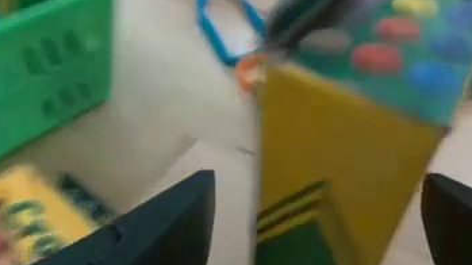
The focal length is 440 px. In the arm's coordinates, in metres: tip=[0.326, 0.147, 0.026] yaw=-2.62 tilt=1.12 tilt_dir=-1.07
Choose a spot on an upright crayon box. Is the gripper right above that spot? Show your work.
Upright crayon box: pixel (364, 125)
Where the gripper would land: (313, 262)
Error right in the image ≈ -0.003 m
Error up in the image ≈ -0.023 m, ignoring height (the point only appears above the landing spot because of the viewpoint)
Image right, in the arm's axes = (cos(yaw), sin(yaw)) = (cos(-2.62), sin(-2.62)) = (-0.867, -0.498)
Image up, in the arm's axes = (-sin(yaw), cos(yaw)) = (0.498, -0.867)
Move = error right * image right + error up * image up = -0.003 * (-0.867, -0.498) + (-0.023) * (0.498, -0.867) = (-0.009, 0.021) m
Goal = tip + move = (0.326, 0.147) + (-0.009, 0.021) = (0.317, 0.168) m
Length of the move = sqrt((-0.009)^2 + 0.021^2) = 0.023 m
Lined up (within 0.02 m)? 0.023 >= 0.02, so no
